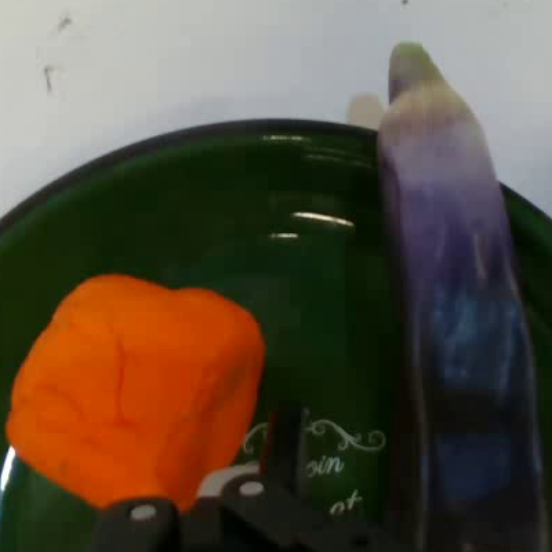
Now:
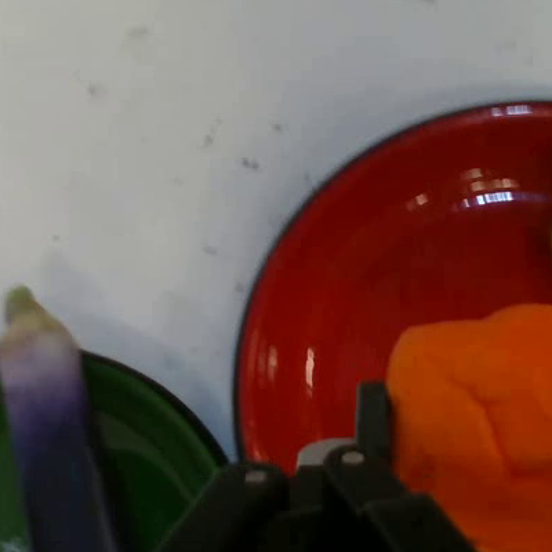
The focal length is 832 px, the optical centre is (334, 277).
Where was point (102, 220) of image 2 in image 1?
out of view
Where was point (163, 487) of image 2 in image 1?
[547, 392]
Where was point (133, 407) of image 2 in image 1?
[530, 266]
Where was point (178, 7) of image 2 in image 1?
out of view
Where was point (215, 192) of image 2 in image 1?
out of view
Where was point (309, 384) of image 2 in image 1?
out of view
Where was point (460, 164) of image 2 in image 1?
out of view
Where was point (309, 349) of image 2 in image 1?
out of view
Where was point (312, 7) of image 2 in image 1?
out of view
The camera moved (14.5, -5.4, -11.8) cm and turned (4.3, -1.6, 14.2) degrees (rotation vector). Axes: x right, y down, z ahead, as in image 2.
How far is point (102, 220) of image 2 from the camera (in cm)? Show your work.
Match in image 1: out of view, so can't triangulate
Estimated depth ≈ 40.6 cm
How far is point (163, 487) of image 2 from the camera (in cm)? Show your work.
Match in image 1: (547, 392)
Lens distortion: small
With the camera's turn undone = (547, 392) rotated by (-4.3, 1.6, -14.2) degrees = (604, 397)
Shift in x = 604 - 163 = 441 px
Pixels from centre = 604 - 334 = 270 px
Depth = (focal length × move right - pixels from centre × move ahead) / shift = (832 × 14.5 - 270 × (-11.8)) / 441 = (12064 - (-3186)) / 441 = 15250 / 441 = 34.6 cm
